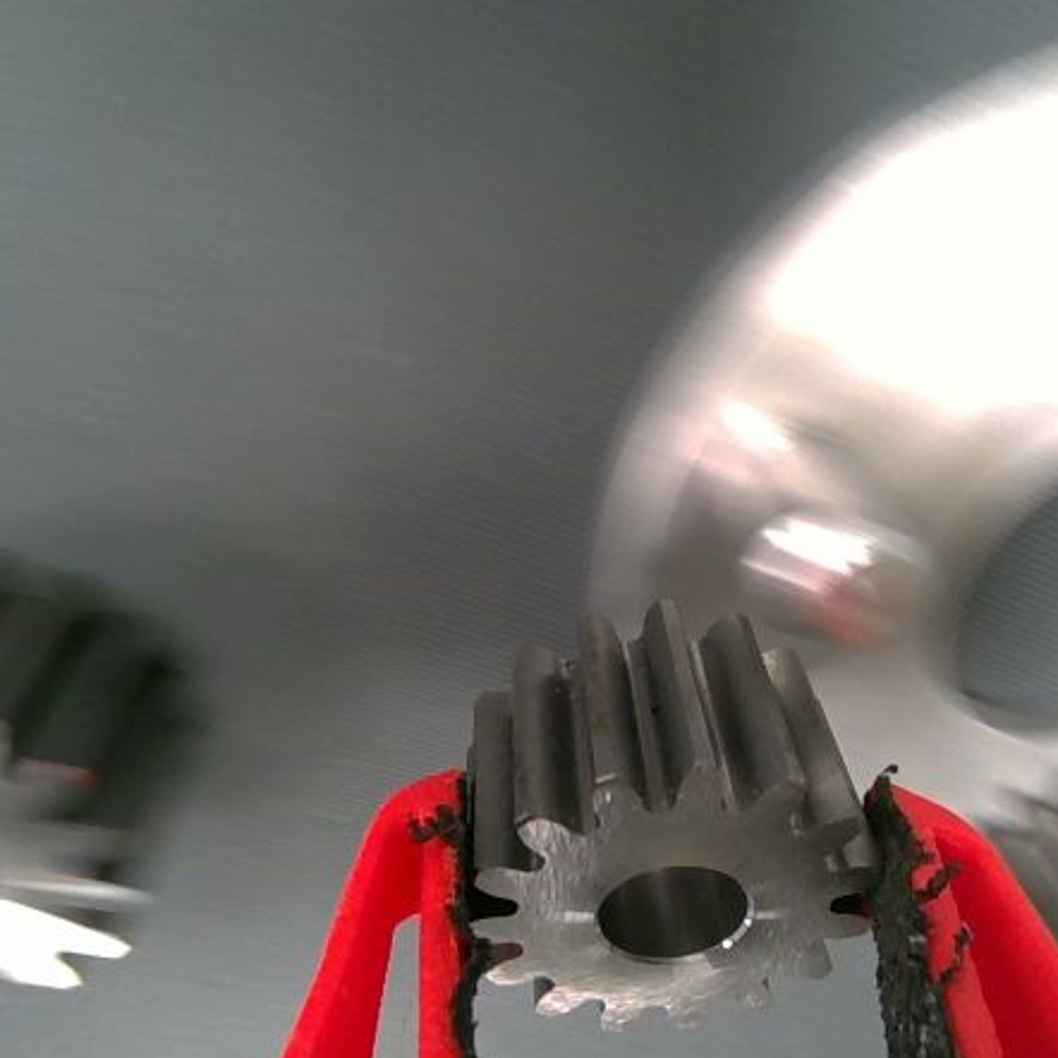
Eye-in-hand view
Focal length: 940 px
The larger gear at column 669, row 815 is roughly 3 centimetres across.
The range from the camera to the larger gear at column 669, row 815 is 8 centimetres.
